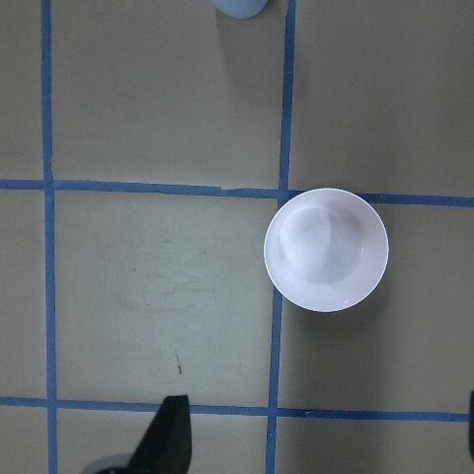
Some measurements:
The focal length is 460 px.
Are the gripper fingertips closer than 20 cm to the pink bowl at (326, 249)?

no

